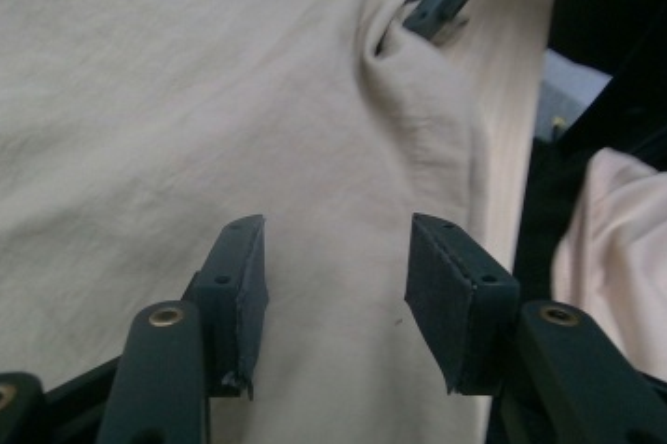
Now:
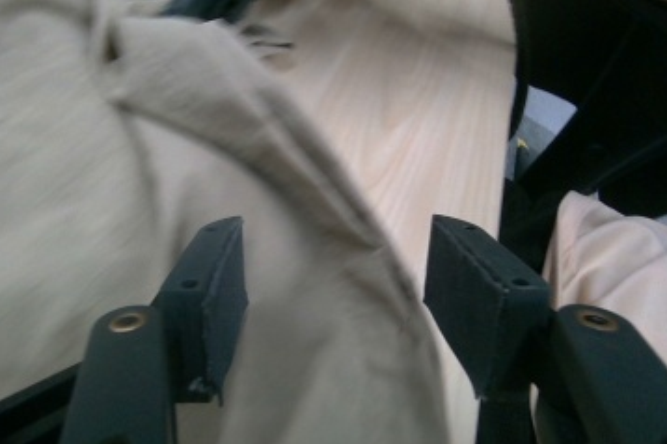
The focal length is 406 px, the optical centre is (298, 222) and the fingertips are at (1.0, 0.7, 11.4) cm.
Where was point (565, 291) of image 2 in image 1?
[596, 241]
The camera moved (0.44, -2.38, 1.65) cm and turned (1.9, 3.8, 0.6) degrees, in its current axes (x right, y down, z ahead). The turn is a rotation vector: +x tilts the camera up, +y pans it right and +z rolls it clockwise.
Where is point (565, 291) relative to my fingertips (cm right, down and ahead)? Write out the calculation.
Same point in image 1: (596, 241)
Lens distortion: small
Without the rotation = (596, 241) rotated by (-1.9, -3.8, -0.6) degrees = (557, 251)
Disparity in y = 251 - 291 = -40 px
Pixels from centre = 251 - 222 = 29 px
Depth = (focal length × move down - pixels from centre × move ahead) / disparity = (406 × (-2.38) - 29 × 1.65) / (-40) = (-966.28 - 47.85) / (-40) = -1014.13 / (-40) = 25.4 cm
Right of the camera ≈ 16.9 cm
Down from the camera ≈ 4.4 cm
From the fingertips = (right, down, depth) - fingertips = (16.9, 4.4, 25.4) - (1.0, 0.7, 11.4) = (15.9, 3.7, 14.0) cm
Between the fingers? no
